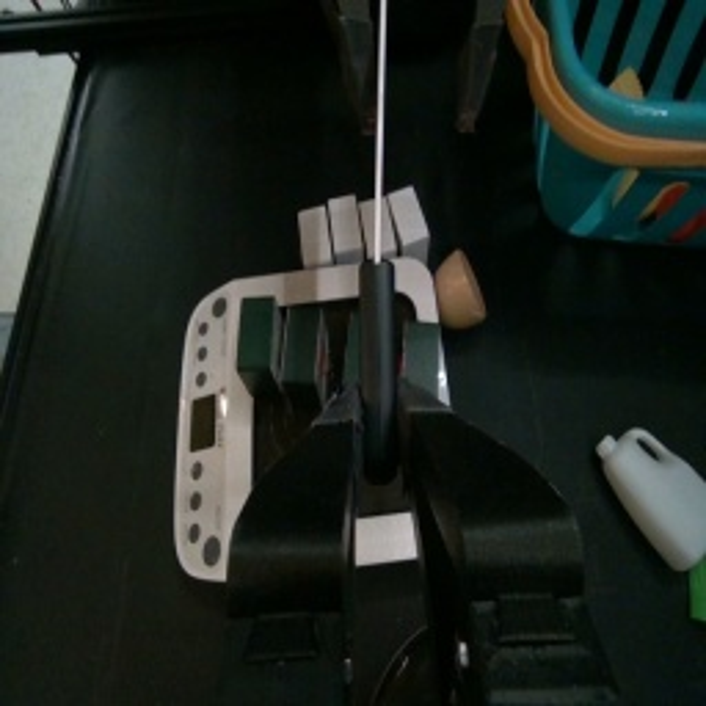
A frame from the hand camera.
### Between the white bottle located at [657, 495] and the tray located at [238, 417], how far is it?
11 inches

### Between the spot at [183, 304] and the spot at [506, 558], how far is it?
13 inches

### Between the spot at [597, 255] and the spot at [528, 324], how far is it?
3 inches

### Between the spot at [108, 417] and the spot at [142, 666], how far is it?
5 inches

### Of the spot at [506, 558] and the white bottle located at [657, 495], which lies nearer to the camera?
the spot at [506, 558]

